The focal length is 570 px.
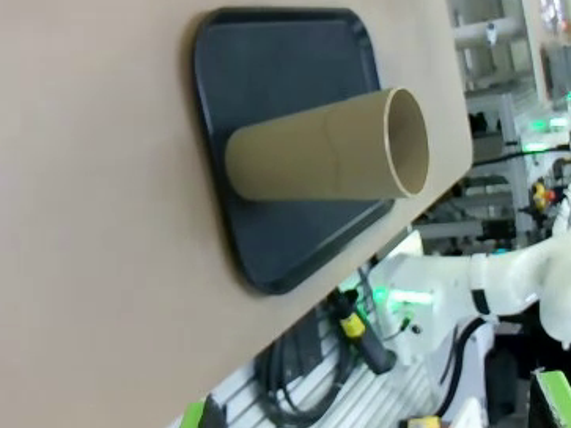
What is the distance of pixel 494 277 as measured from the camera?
91.6 centimetres

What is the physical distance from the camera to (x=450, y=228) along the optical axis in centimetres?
254.7

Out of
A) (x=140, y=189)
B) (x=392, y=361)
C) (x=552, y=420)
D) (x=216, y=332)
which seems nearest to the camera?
(x=552, y=420)

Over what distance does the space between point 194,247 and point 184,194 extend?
0.043 m

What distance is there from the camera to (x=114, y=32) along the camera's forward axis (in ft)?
1.303

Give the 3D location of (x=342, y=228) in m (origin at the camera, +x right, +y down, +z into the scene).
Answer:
(0.063, 0.017, 0.642)

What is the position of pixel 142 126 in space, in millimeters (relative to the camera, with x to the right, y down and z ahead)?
(-108, -64, 417)

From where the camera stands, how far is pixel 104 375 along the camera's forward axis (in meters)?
0.373

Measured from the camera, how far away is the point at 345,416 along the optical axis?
0.900m

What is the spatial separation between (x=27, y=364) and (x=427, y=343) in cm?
81.8

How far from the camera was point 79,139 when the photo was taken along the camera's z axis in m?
0.371

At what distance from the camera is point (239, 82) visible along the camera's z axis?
0.510 metres

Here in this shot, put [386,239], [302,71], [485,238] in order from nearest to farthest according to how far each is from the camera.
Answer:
1. [302,71]
2. [386,239]
3. [485,238]

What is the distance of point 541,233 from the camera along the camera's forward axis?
2.280m

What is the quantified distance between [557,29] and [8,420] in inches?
98.76

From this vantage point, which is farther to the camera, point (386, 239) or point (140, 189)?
point (386, 239)

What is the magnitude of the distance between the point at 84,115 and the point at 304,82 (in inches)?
11.18

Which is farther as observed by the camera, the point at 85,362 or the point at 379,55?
the point at 379,55

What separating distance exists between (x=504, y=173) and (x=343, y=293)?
5.660 ft

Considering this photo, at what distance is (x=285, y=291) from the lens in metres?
0.520

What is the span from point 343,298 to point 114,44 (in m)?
0.570

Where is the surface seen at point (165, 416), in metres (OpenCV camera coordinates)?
(-0.093, 0.153, 0.413)
